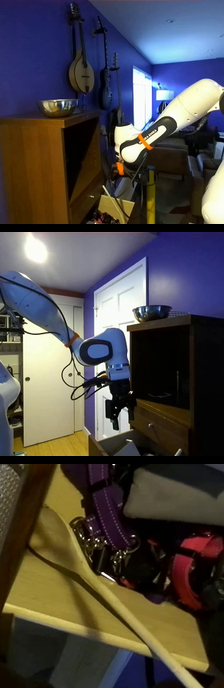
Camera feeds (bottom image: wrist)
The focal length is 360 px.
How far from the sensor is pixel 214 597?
1.417 feet

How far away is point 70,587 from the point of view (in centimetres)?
40.1

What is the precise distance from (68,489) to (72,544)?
2.63 inches

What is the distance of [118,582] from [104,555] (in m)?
0.044

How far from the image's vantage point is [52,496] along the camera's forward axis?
439 mm

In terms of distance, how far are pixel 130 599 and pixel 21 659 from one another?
1141 millimetres

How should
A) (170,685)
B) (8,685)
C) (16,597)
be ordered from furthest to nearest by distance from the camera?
(170,685), (16,597), (8,685)

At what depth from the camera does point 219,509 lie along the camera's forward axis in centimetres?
39.2

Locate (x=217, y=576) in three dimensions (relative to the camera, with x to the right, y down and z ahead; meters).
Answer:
(0.113, 0.000, 0.428)

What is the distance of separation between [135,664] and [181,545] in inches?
37.16

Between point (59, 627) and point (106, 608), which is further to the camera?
point (106, 608)

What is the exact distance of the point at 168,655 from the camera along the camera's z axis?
0.355 meters

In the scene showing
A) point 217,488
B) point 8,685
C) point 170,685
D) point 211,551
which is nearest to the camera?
point 8,685

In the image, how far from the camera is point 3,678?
101 mm

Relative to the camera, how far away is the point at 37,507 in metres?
0.260

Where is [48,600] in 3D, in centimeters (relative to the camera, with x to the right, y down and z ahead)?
(-6.3, 2.5, 35.5)

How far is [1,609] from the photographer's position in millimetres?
289

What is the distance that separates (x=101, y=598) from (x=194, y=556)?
0.114 metres

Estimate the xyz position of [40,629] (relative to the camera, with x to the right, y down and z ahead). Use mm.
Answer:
(-285, 213, 1416)

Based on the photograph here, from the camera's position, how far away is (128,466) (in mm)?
405

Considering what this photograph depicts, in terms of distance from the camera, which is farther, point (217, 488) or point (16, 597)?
point (217, 488)

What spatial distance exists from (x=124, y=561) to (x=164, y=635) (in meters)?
0.103

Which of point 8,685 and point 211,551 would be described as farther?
point 211,551
